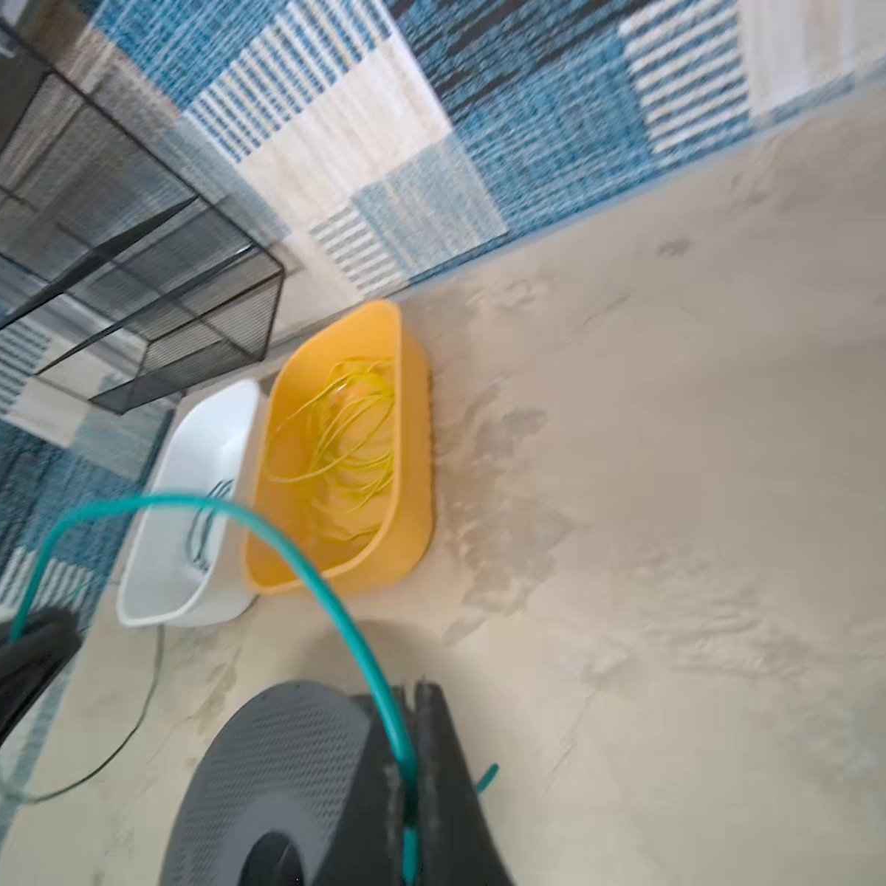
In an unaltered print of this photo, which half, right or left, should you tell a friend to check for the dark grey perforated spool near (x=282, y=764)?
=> left
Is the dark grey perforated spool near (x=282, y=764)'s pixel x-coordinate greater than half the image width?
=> no
